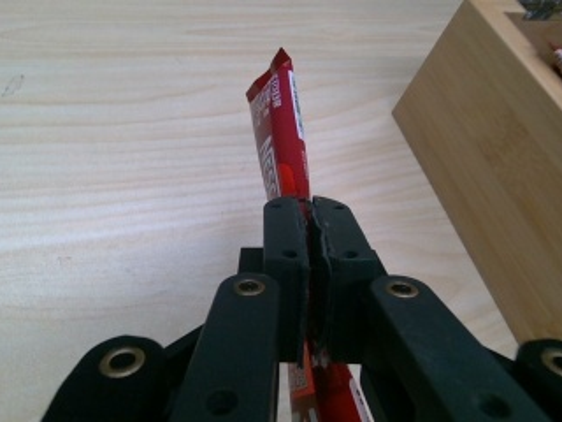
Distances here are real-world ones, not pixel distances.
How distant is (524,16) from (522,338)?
14.7 centimetres

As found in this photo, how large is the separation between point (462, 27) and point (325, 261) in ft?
0.508

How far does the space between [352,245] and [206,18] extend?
21.7cm

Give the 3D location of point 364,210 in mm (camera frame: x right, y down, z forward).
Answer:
(41, 0, 190)

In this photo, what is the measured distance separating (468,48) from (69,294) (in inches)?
7.83

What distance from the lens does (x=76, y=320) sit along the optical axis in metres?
0.136

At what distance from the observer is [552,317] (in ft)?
0.505

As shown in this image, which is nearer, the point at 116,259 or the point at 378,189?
the point at 116,259

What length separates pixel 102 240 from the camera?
15.4cm

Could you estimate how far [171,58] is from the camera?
217mm

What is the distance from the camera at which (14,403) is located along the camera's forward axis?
0.119 m

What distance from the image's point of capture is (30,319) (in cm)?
13.3

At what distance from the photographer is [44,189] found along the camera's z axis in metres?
0.159

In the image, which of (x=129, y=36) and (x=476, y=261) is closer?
(x=476, y=261)

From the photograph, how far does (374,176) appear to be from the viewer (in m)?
0.203

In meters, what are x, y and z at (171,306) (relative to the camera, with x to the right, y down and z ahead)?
(-0.042, 0.037, 0.146)

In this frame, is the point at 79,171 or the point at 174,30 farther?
the point at 174,30

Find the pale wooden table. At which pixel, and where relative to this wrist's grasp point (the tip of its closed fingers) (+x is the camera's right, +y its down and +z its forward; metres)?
(76,132), offset (-0.104, -0.044, 0.063)
